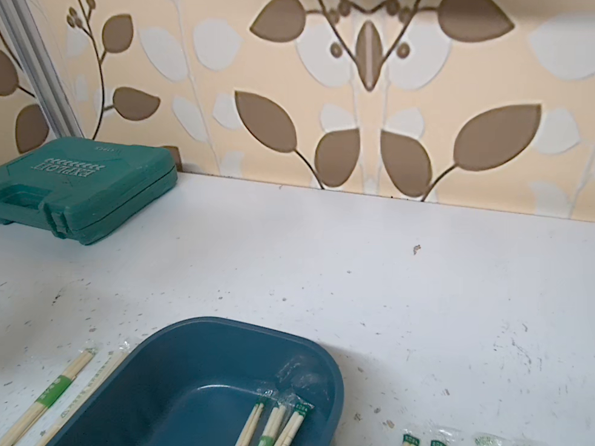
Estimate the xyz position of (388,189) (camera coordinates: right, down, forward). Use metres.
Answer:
(0.141, -0.045, 0.608)

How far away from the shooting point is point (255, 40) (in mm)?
593

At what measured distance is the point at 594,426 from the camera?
273 mm

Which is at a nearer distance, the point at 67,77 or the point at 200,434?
the point at 200,434

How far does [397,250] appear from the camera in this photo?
18.99 inches

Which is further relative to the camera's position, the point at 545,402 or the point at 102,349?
the point at 102,349

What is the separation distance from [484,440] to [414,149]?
381mm

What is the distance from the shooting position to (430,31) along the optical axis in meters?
0.494

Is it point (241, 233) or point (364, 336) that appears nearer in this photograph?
point (364, 336)

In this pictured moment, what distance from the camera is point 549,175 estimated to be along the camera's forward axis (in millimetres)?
501

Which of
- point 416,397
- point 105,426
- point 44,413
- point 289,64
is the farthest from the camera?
point 289,64

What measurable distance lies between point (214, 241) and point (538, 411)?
0.409m

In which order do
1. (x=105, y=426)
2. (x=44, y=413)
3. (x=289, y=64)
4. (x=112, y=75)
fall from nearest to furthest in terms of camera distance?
(x=105, y=426), (x=44, y=413), (x=289, y=64), (x=112, y=75)

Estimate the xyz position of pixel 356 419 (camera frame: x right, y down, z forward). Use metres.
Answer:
(0.048, 0.146, 0.307)

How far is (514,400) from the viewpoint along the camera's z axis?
29.9 cm

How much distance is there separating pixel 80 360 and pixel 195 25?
0.448m

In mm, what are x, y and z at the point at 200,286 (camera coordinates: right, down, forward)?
(-108, 69, 474)

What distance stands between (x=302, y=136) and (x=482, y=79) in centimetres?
25.8

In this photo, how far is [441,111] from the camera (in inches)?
20.69

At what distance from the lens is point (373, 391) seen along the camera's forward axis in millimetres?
326

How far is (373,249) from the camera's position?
19.36 inches

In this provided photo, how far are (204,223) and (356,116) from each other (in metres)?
0.256

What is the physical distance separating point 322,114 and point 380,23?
13.5 centimetres
